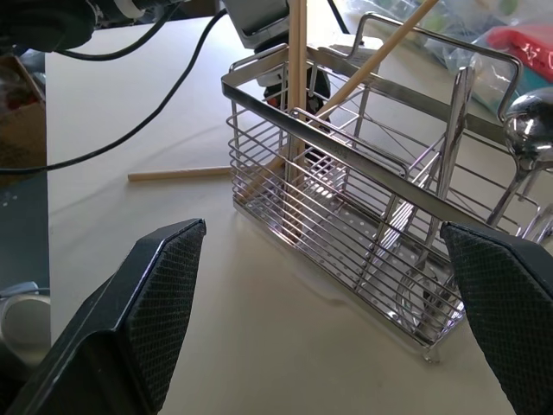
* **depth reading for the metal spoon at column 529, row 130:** 18.0 cm
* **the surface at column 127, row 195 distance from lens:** 35.2 cm
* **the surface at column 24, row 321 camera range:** 39.3 cm
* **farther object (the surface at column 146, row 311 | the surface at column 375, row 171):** The surface at column 375, row 171
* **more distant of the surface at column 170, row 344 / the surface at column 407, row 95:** The surface at column 407, row 95
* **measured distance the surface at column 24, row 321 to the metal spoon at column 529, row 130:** 51.0 cm
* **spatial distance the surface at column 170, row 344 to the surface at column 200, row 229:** 3.7 cm
